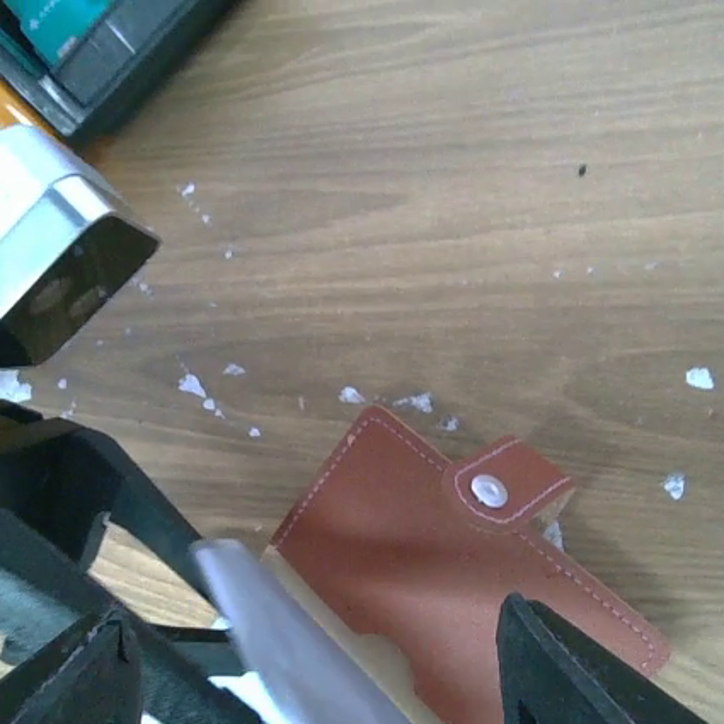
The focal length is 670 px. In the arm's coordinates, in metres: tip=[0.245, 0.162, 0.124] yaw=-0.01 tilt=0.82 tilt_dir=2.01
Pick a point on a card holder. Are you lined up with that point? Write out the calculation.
Card holder: pixel (409, 540)
Going straight down, the gripper lands at: (473, 615)
Offset right in the image ≈ -0.016 m
Offset up in the image ≈ 0.021 m
Image right, in the arm's axes = (cos(yaw), sin(yaw)) = (cos(-0.01), sin(-0.01)) = (1.000, -0.010)
Image up, in the arm's axes = (-sin(yaw), cos(yaw)) = (0.010, 1.000)
Move = offset right · image right + offset up · image up = -0.016 · (1.000, -0.010) + 0.021 · (0.010, 1.000) = (-0.016, 0.021) m
New position = tip + move = (0.245, 0.162) + (-0.016, 0.021) = (0.229, 0.183) m
Distance to move = √((-0.016)² + 0.021²) = 0.026 m
Lined up (within 0.02 m)? 0.026 ≥ 0.02, so no
